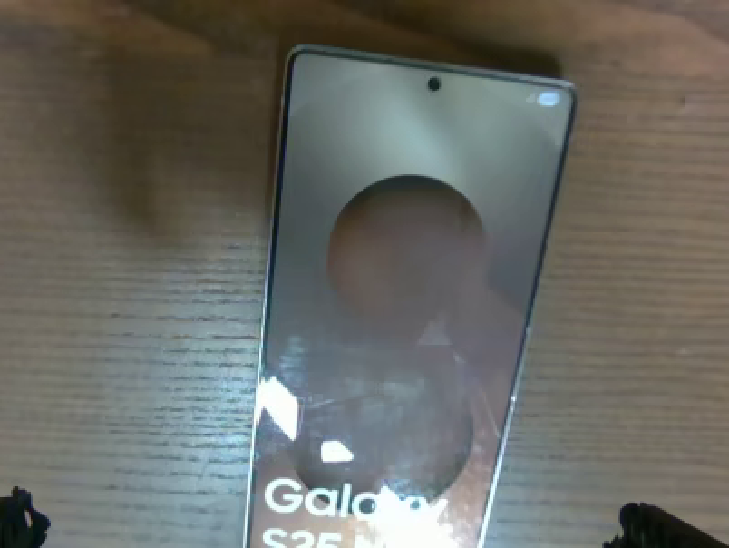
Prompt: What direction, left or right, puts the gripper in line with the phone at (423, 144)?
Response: Right

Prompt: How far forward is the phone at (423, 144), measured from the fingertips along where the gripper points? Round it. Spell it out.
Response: Nine centimetres

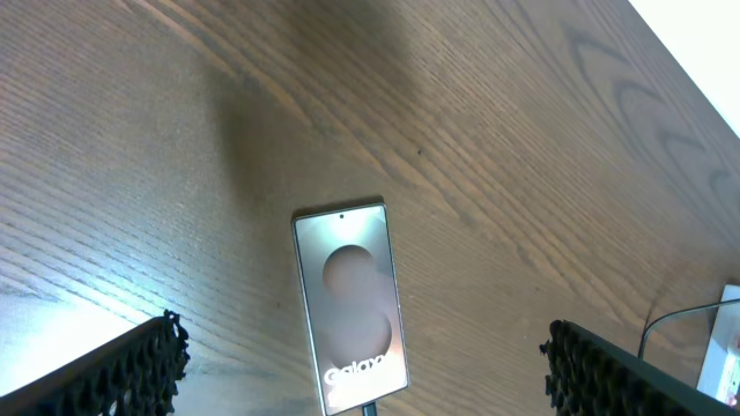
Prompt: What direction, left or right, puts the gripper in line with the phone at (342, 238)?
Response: Left

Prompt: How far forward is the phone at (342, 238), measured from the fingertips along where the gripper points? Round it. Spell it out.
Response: Eighteen centimetres

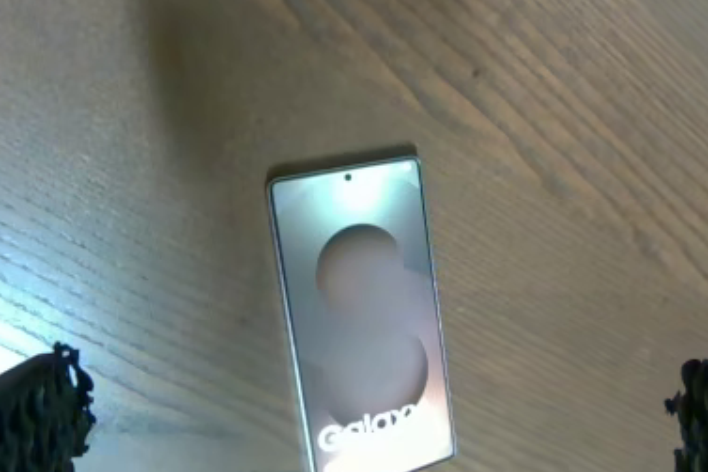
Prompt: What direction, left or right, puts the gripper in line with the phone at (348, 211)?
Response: Left

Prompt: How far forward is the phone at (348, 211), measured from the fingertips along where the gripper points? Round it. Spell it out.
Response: Nineteen centimetres

